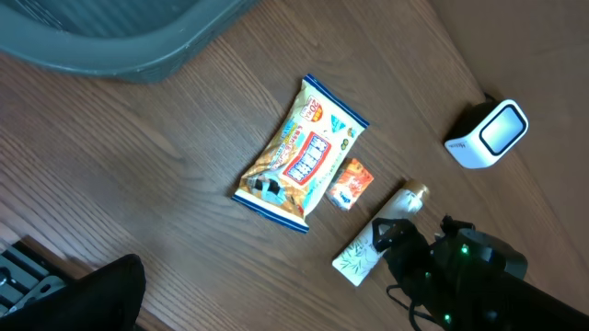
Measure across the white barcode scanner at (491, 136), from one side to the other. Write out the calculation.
Real span ≈ 10.5 cm
Opposite edges: (468, 111), (505, 152)
Apparent span = √((505 − 468)² + (152 − 111)²) = 55 px
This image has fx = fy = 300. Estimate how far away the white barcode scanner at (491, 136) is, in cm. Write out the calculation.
Distance from the camera = focal length × real span / apparent span = 300 × 10.5 / 55 = 57.3 cm
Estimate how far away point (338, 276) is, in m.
0.522
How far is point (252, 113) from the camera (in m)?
0.457
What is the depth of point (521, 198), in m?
0.702
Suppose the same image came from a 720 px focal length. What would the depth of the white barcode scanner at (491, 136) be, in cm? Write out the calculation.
Distance from the camera = focal length × real span / apparent span = 720 × 10.5 / 55 = 137.5 cm
